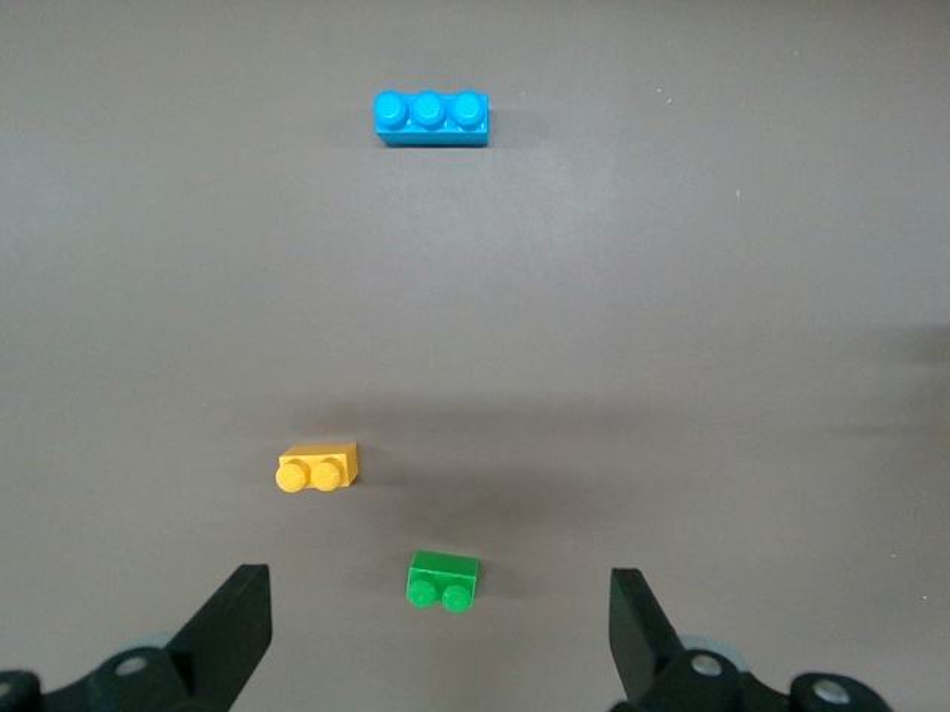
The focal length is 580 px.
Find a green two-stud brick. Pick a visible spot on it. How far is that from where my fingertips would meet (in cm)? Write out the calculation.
Where the fingertips would meet: pixel (443, 579), depth ≈ 16.4 cm
Green two-stud brick: pixel (444, 582), depth ≈ 52.7 cm
Forward = object depth − fingertip depth = 52.7 − 16.4 = 36.3 cm
Right of the fingertips ≈ -2.2 cm
Down from the fingertips ≈ 14.0 cm
Straight-line distance = √(forward² + right² + down²) = √(36.3² + (-2.2)² + 14.0²) = 39.0 cm
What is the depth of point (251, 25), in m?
0.51
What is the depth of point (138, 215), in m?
0.53
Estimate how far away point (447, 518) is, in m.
0.56
